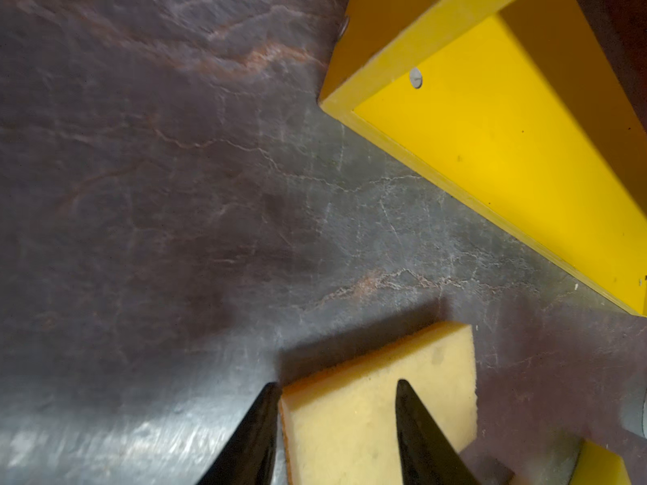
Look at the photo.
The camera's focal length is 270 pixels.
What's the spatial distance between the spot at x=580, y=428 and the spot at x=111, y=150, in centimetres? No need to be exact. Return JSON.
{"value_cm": 47}
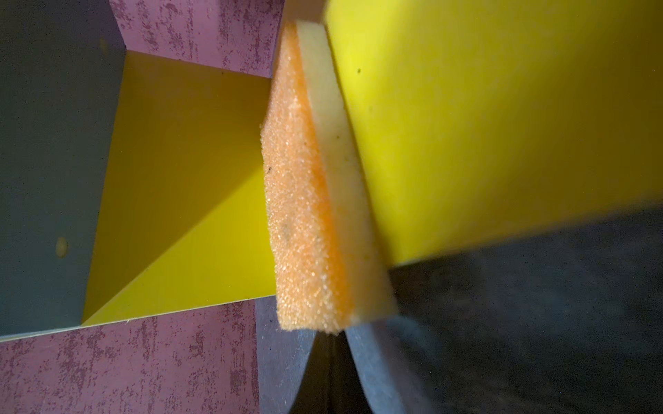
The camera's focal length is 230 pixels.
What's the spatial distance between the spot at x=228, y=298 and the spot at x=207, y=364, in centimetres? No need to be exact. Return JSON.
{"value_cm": 42}
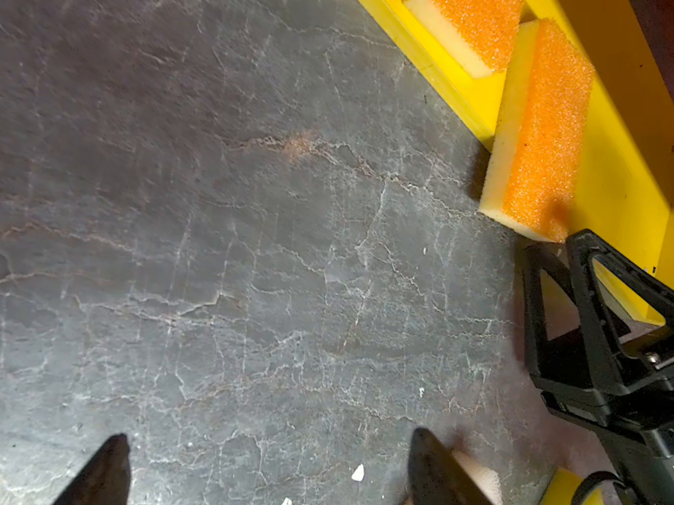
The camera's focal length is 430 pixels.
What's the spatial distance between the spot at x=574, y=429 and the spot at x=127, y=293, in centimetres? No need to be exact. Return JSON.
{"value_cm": 42}
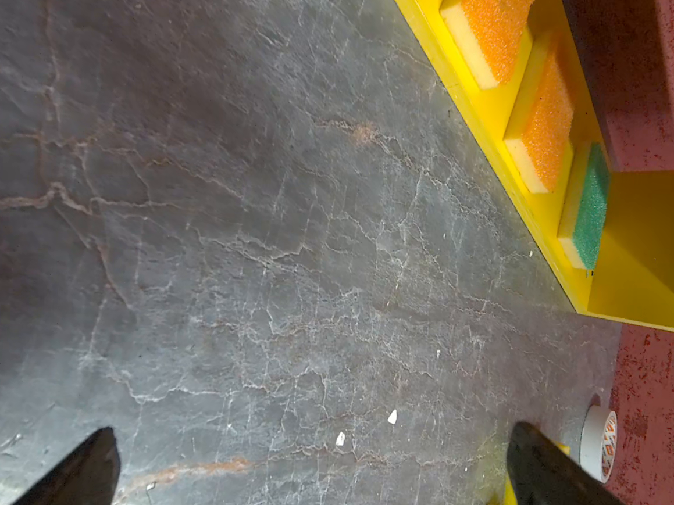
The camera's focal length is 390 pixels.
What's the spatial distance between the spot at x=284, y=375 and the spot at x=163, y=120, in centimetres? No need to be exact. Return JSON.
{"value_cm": 12}
